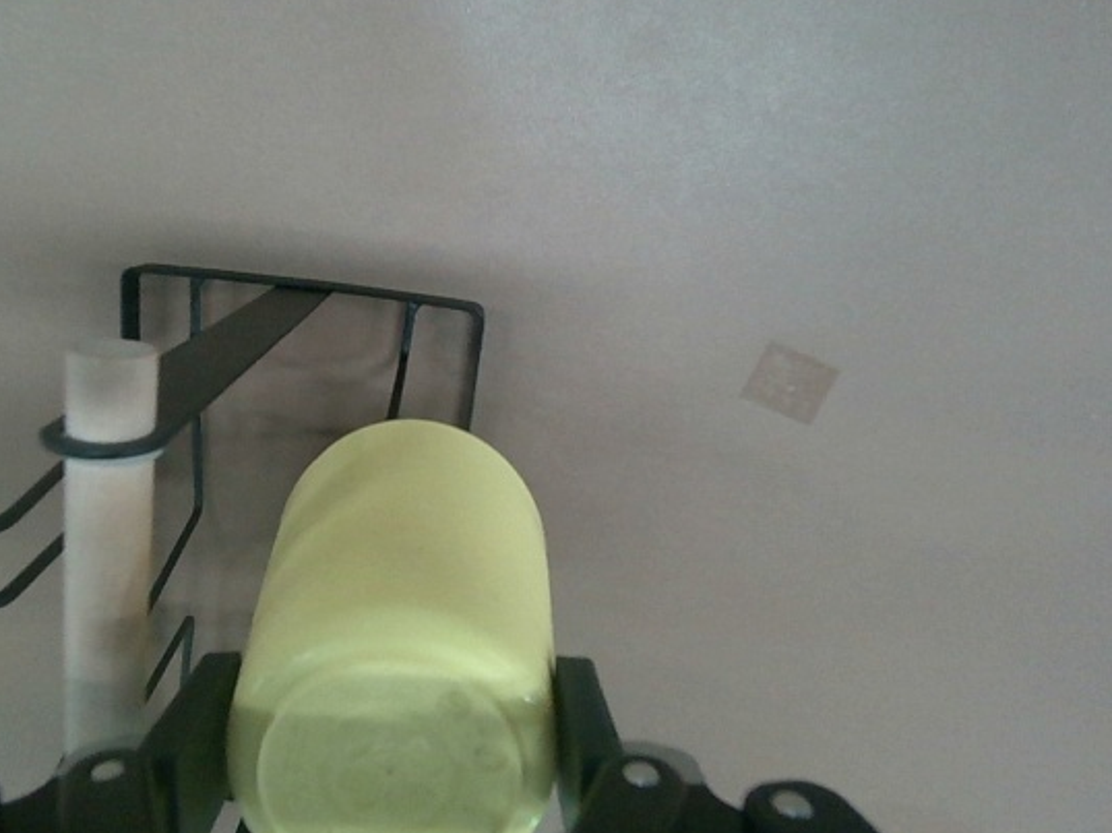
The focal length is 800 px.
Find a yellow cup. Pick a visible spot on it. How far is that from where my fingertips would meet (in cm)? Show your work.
Where the fingertips would meet: pixel (403, 695), depth ≈ 16.4 cm
Yellow cup: pixel (393, 753), depth ≈ 13.0 cm
Forward = object depth - fingertip depth = 13.0 - 16.4 = -3.4 cm
Right of the fingertips ≈ 0.1 cm
Down from the fingertips ≈ -0.3 cm
Straight-line distance = √(forward² + right² + down²) = √((-3.4)² + 0.1² + (-0.3)²) = 3.4 cm
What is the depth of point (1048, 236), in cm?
28.1
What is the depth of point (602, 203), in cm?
28.3
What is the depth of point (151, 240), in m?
0.290
